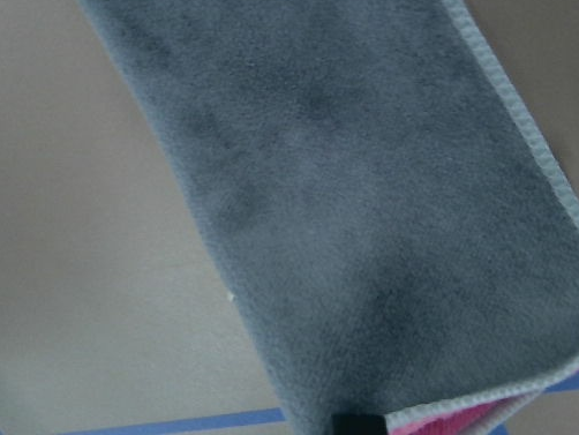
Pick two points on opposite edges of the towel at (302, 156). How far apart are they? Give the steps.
Real size: about 13.3 cm
Opposite edges: (199, 230), (480, 32)
Size in the image = sqrt((480 - 199)^2 + (230 - 32)^2) = 344 px
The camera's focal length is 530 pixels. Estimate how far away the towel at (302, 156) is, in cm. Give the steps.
Distance = focal length * real size / size in the image = 530 * 13.3 / 344 = 20.5 cm
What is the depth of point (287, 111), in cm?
21.7
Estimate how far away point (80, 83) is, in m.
0.253
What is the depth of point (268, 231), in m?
0.208
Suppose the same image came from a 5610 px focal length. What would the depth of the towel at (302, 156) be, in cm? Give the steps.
Distance = focal length * real size / size in the image = 5610 * 13.3 / 344 = 216.9 cm
